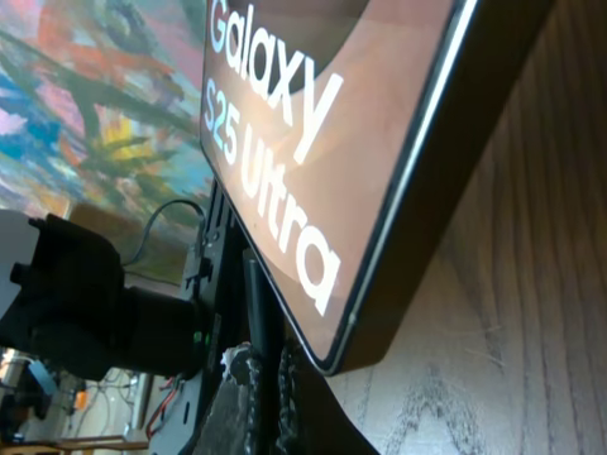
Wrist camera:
> Give an estimate of the distance between the spot at (x=190, y=121) and the spot at (x=189, y=373). Report lengths in m. Digits only.
0.777
> Depth to the spot at (x=115, y=80), please. Report lengths in m. Digits only.
0.853
> Of the spot at (x=586, y=303) and the spot at (x=189, y=373), which lies nearer to the camera?
spot at (x=586, y=303)
> Checking: how far is the spot at (x=586, y=303) from the spot at (x=577, y=383)? Report lengths in m. Digits only.
0.029
